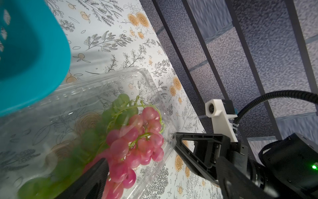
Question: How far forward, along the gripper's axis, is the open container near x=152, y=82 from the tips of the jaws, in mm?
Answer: 197

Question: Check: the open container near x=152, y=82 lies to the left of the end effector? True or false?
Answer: True.

